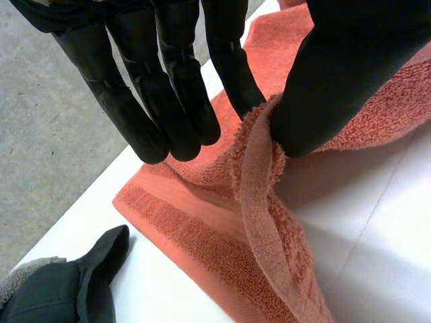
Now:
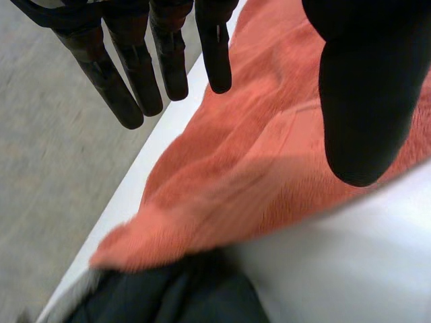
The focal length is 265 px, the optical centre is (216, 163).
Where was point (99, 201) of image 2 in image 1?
[60, 205]
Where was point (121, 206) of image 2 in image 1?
[75, 218]
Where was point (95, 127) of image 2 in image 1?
[70, 133]
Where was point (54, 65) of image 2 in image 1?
[38, 67]
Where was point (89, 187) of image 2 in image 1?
[52, 190]
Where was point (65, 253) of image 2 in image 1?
[15, 250]
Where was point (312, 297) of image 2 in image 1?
out of view
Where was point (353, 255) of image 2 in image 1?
out of view
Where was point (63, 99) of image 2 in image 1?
[41, 101]
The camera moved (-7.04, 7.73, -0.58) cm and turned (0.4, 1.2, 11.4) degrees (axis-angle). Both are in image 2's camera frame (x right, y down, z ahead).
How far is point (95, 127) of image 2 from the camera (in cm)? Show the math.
Same point in image 1: (70, 133)
Lens distortion: small
With the camera's turn undone = (70, 133) rotated by (-0.4, -1.2, -11.4) degrees = (60, 165)
Shift in y = 165 - 127 = 38 px
Pixels from centre = 165 - 163 = 2 px
Depth = (focal length × move down - pixels from centre × move ahead) / shift = (265 × 7.73 - 2 × (-0.58)) / 38 = (2048.45 - (-1.16)) / 38 = 2049.61 / 38 = 53.9 cm
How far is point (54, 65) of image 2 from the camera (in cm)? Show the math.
Same point in image 1: (38, 67)
Lens distortion: small
With the camera's turn undone = (38, 67) rotated by (-0.4, -1.2, -11.4) degrees = (15, 106)
Shift in y = 106 - 65 = 41 px
Pixels from centre = 106 - 163 = -57 px
Depth = (focal length × move down - pixels from centre × move ahead) / shift = (265 × 7.73 - (-57) × (-0.58)) / 41 = (2048.45 - 33.06) / 41 = 2015.39 / 41 = 49.2 cm
